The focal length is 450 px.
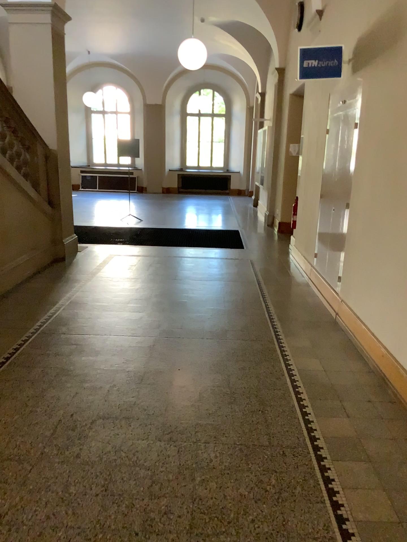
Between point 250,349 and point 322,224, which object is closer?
point 250,349

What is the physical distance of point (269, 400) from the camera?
9.40 feet

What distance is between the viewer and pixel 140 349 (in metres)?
3.58

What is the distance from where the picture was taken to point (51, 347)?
11.6 feet

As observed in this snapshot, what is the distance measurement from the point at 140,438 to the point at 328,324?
2374mm

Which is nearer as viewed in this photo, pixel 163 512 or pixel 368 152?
pixel 163 512

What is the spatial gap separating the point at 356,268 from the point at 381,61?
163cm

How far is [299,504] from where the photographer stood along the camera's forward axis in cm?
203

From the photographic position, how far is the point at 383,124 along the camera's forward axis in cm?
352

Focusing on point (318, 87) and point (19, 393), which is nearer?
point (19, 393)

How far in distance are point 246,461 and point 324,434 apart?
523mm

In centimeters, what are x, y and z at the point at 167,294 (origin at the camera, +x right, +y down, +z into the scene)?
(-38, 31, 480)

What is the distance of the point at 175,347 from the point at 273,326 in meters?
0.99

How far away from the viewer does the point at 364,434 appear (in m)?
2.54

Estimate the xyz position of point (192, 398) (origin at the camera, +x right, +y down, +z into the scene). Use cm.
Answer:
(-6, 85, 288)

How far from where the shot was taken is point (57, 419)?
2588 millimetres

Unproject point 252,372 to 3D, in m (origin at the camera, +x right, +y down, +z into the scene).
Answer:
(0.36, 0.77, 3.24)

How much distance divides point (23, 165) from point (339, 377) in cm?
390

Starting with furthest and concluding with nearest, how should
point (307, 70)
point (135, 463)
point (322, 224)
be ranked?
point (322, 224)
point (307, 70)
point (135, 463)

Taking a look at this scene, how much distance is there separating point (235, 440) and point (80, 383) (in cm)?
114

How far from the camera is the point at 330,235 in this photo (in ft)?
15.2

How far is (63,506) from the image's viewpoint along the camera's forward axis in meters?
1.98

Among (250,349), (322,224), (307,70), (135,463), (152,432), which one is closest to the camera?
(135,463)
